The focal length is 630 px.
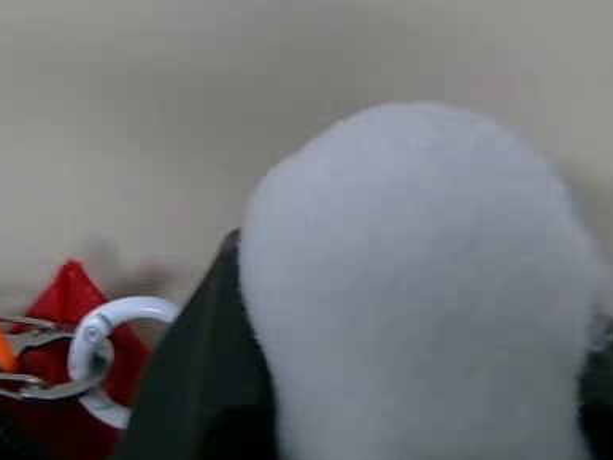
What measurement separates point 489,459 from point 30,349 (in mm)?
78

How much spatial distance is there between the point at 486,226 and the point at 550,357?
15mm

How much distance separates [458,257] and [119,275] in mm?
80

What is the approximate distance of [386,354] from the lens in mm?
62

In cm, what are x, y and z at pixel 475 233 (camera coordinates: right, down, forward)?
(1.7, 0.0, 6.4)

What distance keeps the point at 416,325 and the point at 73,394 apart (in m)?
0.067

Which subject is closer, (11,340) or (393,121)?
(393,121)

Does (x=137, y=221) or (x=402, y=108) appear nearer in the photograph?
(x=402, y=108)

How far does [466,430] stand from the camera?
61 mm

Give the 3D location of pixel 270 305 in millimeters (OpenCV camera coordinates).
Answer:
(-4, 8, 69)

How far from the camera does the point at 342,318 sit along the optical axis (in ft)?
0.209

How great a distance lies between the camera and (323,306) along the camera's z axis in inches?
2.55

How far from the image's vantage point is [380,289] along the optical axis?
2.48 inches

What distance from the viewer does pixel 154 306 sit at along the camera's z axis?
0.107 meters

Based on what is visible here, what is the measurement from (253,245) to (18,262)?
7.5 centimetres

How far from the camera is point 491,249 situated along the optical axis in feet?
0.210

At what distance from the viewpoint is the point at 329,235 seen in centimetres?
6.7

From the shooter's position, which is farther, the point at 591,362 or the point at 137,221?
the point at 137,221

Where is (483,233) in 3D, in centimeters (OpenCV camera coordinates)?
(1.8, 0.0, 6.4)

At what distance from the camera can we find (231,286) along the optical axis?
76mm
